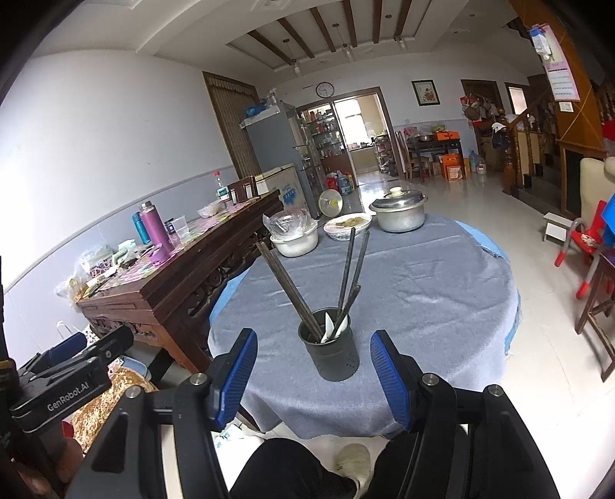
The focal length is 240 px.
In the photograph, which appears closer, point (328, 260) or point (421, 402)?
point (421, 402)

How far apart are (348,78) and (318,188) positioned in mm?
2664

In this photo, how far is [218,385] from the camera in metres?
0.077

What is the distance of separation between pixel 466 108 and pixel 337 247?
510.9cm

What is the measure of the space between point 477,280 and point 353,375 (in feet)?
1.177

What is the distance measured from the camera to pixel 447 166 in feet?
11.292

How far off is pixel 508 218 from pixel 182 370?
10.601 feet

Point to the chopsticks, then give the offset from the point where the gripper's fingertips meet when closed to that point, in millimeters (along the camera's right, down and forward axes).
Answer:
[347, 268], offset (53, -39, 226)

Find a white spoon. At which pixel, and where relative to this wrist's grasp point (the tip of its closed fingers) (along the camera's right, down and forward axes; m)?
(328, 323), offset (0.023, 0.040, 0.209)

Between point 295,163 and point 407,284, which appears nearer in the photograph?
point 407,284

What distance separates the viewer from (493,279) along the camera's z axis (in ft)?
1.409

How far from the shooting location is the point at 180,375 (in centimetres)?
135.0

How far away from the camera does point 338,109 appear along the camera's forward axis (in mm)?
4128

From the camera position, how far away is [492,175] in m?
3.196

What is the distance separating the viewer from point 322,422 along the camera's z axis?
13.12 inches

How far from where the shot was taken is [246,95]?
3056 mm

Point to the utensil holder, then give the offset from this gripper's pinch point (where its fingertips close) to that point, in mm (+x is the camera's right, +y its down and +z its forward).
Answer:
(331,345), offset (27, 69, 193)

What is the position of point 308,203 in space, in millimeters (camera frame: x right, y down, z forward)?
(-40, -927, 3170)

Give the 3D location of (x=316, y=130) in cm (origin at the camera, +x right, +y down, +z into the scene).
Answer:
(11.0, -298.2, 437.6)

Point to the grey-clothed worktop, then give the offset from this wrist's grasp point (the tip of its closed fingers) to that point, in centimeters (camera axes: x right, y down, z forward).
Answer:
(441, 291), offset (28.6, 0.9, 33.6)

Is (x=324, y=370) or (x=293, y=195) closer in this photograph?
(x=324, y=370)
